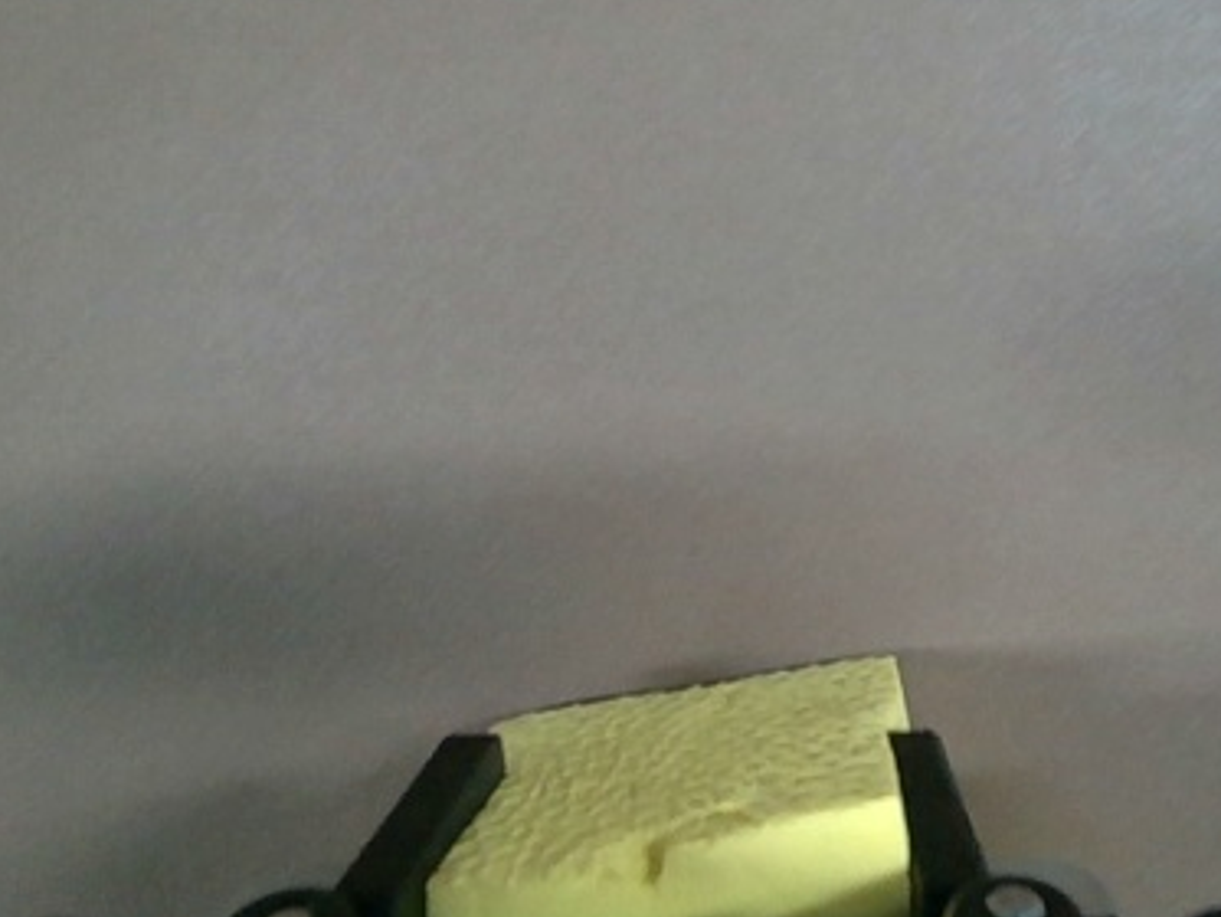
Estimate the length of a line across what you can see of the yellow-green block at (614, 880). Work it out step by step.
True size ≈ 4.7 cm
Endpoints: (433, 880), (905, 880)
Apparent size = 905 - 433 = 472 px
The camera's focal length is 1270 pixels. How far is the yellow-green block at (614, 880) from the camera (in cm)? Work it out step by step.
Depth = focal length × true size / apparent size = 1270 × 4.7 / 472 = 12.6 cm
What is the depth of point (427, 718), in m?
0.189
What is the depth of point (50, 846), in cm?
19.5
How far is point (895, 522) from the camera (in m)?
0.183
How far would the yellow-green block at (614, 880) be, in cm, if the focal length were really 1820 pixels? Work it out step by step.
Depth = focal length × true size / apparent size = 1820 × 4.7 / 472 = 18.1 cm
